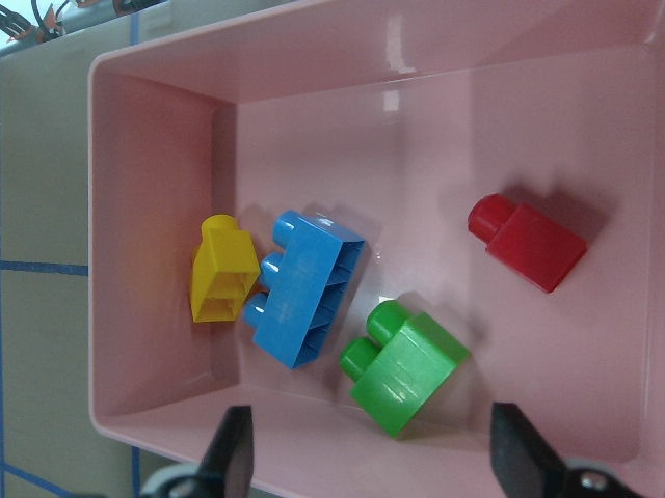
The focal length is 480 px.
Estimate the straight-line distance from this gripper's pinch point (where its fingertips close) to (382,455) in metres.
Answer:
0.127

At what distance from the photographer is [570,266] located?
0.799 feet

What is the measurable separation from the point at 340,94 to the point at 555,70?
0.443ft

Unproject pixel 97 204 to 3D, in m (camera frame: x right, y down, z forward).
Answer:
(-0.156, -0.026, 0.310)

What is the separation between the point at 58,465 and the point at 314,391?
1.156 ft

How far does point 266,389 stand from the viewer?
366mm

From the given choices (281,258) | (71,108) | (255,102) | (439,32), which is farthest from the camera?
(71,108)

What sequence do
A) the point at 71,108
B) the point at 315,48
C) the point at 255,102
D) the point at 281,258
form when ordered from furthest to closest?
the point at 71,108
the point at 255,102
the point at 281,258
the point at 315,48

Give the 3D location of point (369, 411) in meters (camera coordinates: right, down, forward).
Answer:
(0.018, 0.100, 0.289)

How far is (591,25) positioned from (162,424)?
33.9 centimetres

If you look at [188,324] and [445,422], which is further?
[188,324]

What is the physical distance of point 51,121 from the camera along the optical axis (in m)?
0.498

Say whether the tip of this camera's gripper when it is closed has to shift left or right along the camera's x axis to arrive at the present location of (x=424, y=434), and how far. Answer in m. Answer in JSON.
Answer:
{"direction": "right", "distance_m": 0.041}

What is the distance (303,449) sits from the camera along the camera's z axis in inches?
11.02

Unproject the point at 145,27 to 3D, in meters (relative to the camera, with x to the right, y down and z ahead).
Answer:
(-0.172, -0.195, 0.426)

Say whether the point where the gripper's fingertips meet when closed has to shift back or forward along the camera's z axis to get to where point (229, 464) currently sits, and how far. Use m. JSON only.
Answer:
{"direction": "back", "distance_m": 0.043}

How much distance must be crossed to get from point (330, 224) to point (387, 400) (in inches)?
4.61

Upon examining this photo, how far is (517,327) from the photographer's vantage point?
0.908ft

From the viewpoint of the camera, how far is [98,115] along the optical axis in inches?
12.15

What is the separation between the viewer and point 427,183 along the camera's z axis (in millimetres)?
300

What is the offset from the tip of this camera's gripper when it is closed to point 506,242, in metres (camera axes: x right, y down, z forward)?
(0.078, -0.062, 0.096)

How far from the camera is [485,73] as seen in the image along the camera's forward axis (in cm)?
28.1

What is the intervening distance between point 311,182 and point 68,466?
1.369ft

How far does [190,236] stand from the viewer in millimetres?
372

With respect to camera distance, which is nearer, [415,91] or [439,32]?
[439,32]

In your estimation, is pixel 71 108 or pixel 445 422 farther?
pixel 71 108

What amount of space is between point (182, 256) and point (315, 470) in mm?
188
